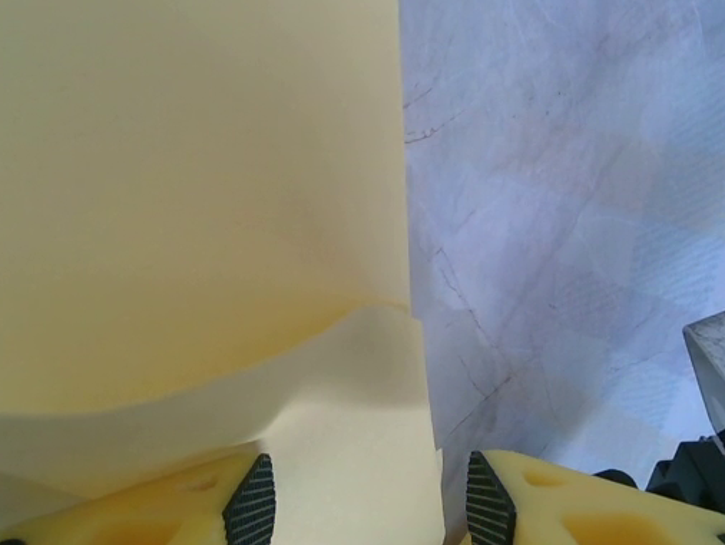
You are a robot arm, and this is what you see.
- Work out how far the paper near 154,178 is from the camera's viewpoint. I need it in centimetres. Return JSON.
- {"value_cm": 6}
- Compute the depth of the spot at 277,149 in camera coordinates. I need it in centimetres. Return JSON.
- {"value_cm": 7}
- what's the real distance the spot at 305,118 to the spot at 347,171
I need it in centimetres. Return JSON.
- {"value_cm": 1}
- What is the distance between the camera and the spot at 391,508, in centimetres? Return JSON.
- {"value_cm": 13}
- Along the optical axis, what's the offset from the spot at 305,118 to the spot at 378,430, in centimetres? Return JSON.
- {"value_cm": 4}
